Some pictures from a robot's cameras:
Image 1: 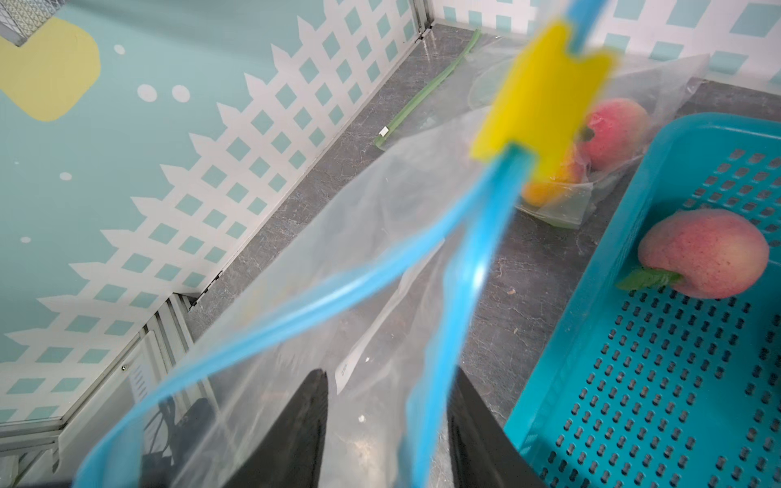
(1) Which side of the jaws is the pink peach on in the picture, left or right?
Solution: Right
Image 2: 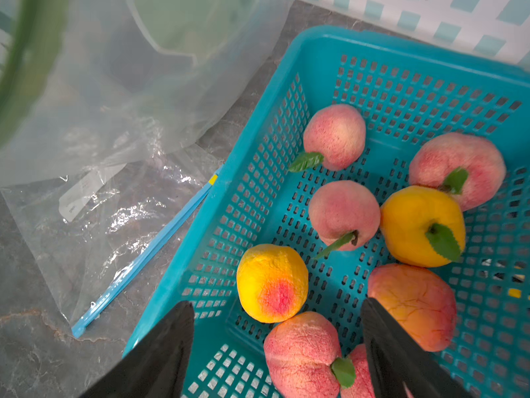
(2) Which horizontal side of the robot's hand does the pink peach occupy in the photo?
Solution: Right
